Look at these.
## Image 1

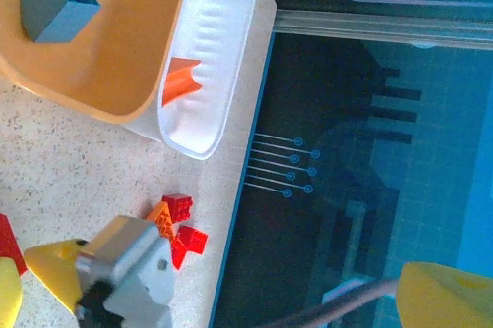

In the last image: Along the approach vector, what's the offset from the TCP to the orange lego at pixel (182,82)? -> 32.5 cm or so.
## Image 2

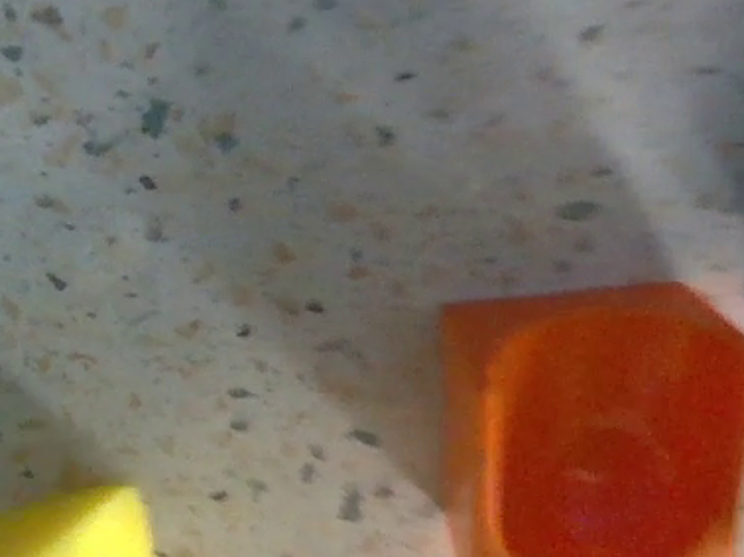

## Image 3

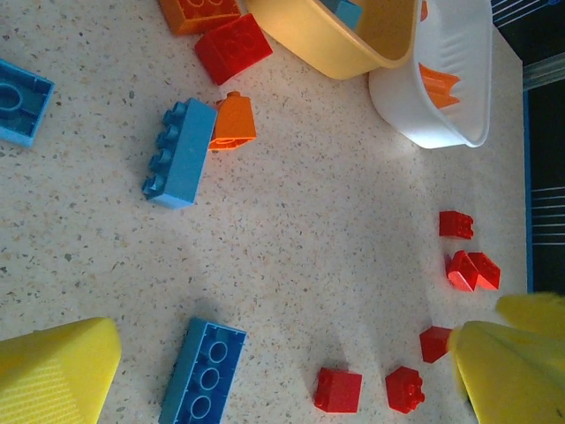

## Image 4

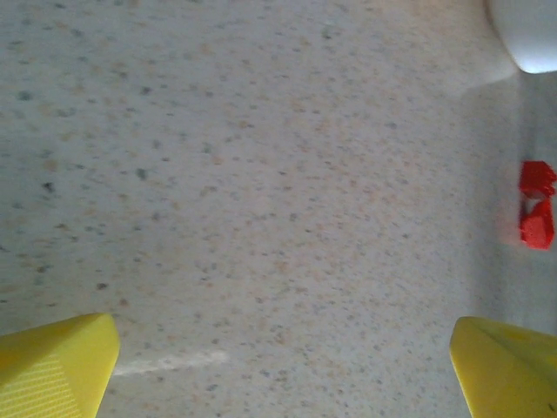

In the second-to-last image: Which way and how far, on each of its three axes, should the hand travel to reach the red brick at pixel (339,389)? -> It needs 4.4 cm to the right, 18.9 cm down and 11.9 cm forward.
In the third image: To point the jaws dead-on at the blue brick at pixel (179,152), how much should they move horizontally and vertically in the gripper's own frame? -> That's 6.3 cm to the left and 1.3 cm up.
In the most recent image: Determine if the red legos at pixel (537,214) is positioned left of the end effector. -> no
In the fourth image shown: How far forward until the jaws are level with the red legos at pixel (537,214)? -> Roughly 26.0 cm ahead of the tips.
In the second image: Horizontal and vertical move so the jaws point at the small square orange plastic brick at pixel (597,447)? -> Correction is 1.7 cm to the right and 1.0 cm up.
